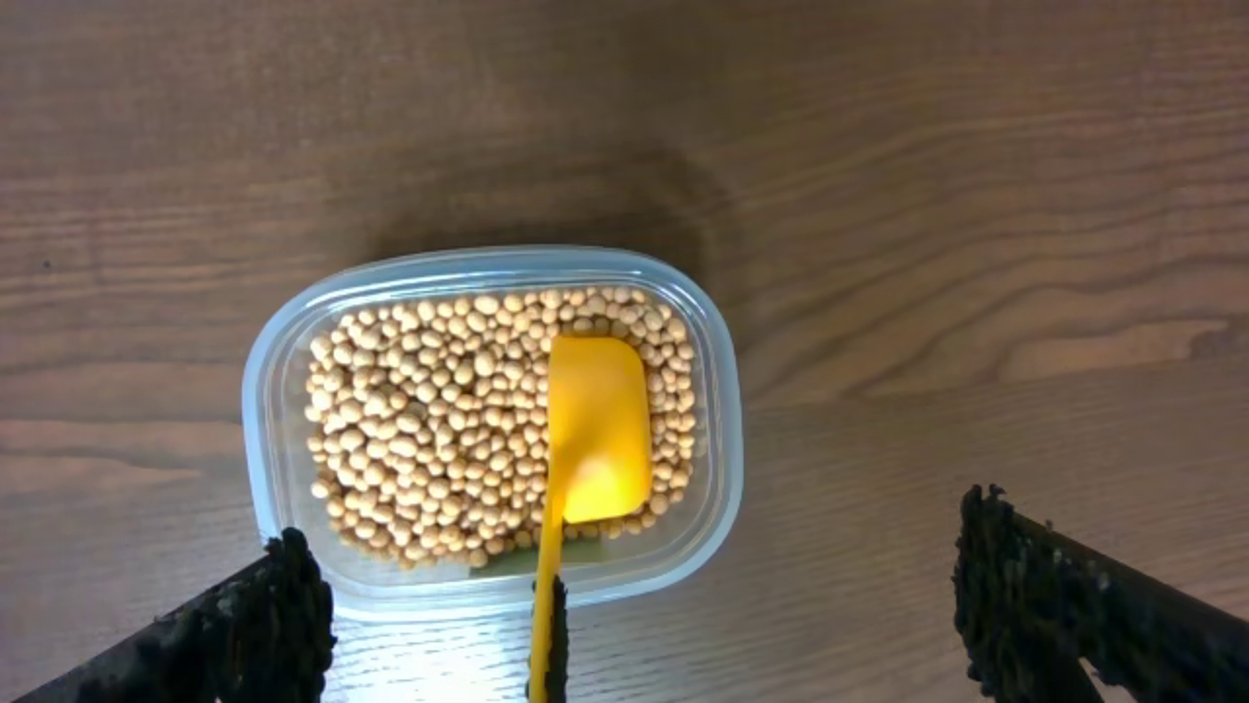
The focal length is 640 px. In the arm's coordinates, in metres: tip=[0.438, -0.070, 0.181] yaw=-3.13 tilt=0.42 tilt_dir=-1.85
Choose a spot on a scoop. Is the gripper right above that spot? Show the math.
Scoop: at (596, 391)
Spot straight below the gripper: (576, 445)
Gap right in the picture ≈ 0.007 m
Gap up in the picture ≈ 0.018 m
Picture right, in the arm's axes = (cos(yaw), sin(yaw)) = (cos(-3.13), sin(-3.13)) = (-1.000, -0.012)
Picture up, in the arm's axes = (-sin(yaw), cos(yaw)) = (0.012, -1.000)
Move = gap right * picture right + gap up * picture up = 0.007 * (-1.000, -0.012) + 0.018 * (0.012, -1.000) = (-0.007, -0.018) m
Target = tip + move = (0.438, -0.070) + (-0.007, -0.018) = (0.431, -0.088) m
Length of the move = sqrt((-0.007)^2 + (-0.018)^2) = 0.019 m
Lined up (within 0.02 m)? 0.019 < 0.02, so yes
